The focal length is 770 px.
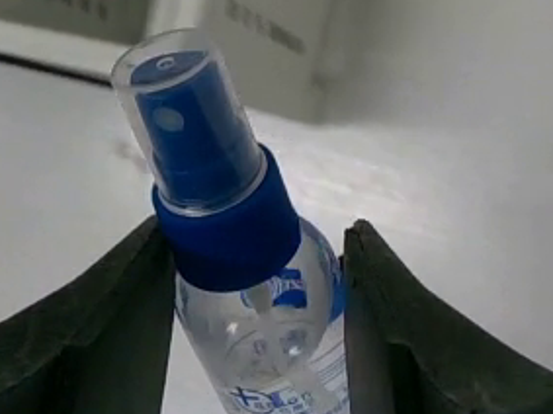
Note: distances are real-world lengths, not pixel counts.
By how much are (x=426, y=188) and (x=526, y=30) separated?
0.083m

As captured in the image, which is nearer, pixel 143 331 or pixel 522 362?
pixel 522 362

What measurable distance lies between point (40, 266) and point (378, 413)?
365 mm

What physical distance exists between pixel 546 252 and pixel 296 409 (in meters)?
0.206

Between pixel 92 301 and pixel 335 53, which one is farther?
pixel 335 53

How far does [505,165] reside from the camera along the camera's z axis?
335 millimetres

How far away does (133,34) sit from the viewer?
374 mm

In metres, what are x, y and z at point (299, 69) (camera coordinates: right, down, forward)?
(0.010, -0.061, 0.335)

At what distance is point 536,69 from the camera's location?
0.330 m

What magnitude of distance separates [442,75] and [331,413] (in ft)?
0.718

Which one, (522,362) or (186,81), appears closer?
(522,362)

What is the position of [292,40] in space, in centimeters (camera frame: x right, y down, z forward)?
(0.7, -7.1, 32.0)

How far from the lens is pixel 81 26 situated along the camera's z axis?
33.6 centimetres

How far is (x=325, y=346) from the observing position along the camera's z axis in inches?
5.92

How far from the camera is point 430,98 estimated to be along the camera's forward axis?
0.347 metres

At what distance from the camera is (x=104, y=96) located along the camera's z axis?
41.1 cm

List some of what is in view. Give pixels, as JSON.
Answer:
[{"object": "small clear blue-capped tube", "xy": [249, 321]}]

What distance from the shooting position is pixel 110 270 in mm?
115
